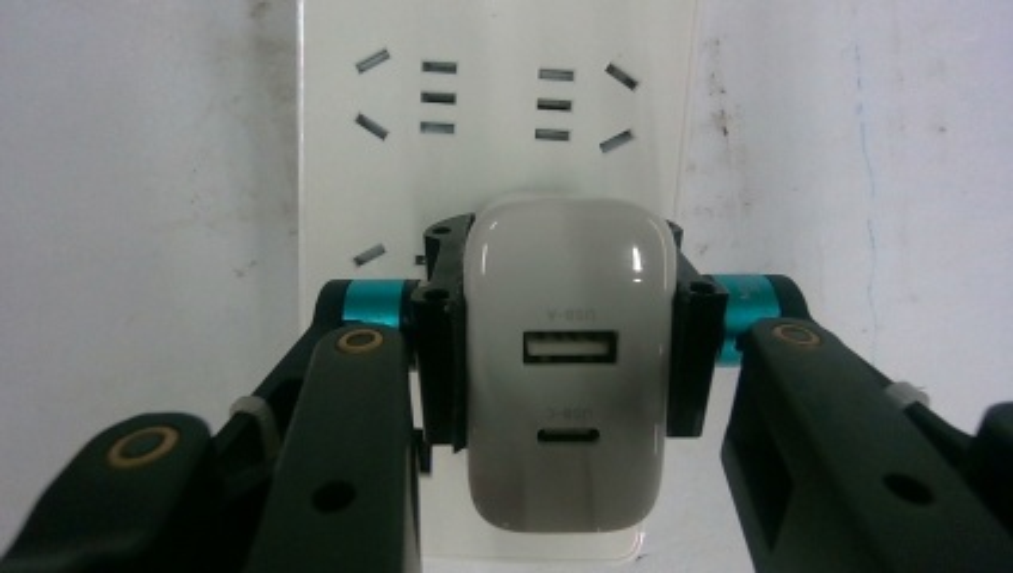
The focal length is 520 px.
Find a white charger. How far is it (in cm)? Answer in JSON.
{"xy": [572, 259], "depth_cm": 7.1}
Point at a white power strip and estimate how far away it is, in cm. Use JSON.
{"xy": [479, 101], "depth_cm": 11.3}
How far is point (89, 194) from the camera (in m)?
0.143
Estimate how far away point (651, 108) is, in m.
0.113
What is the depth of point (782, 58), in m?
0.140
